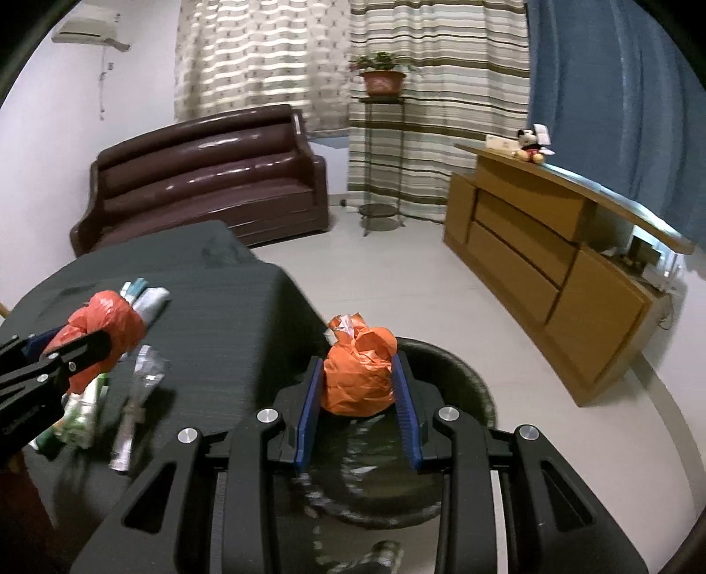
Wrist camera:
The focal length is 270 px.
Pixel (424, 406) — depth? Answer in millimetres. No need to be exact. 81
Pixel (401, 479) — depth? Answer in millimetres. No need to be exact. 273
The orange wad at (358, 372) — depth? Answer in millimetres. No need to be exact. 116
Pixel (368, 479) — depth? Answer in millimetres. No need to be exact. 277
Pixel (433, 103) — depth? Answer in millimetres. No need to be exact. 1500
Pixel (178, 368) — depth? Answer in millimetres. No need to be exact. 186
Report the depth value at pixel (563, 373). Answer in millimetres. No need to be exact. 779
Estimate how far from the lens pixel (336, 313) is. Answer in millimetres. No need to be exact. 1176
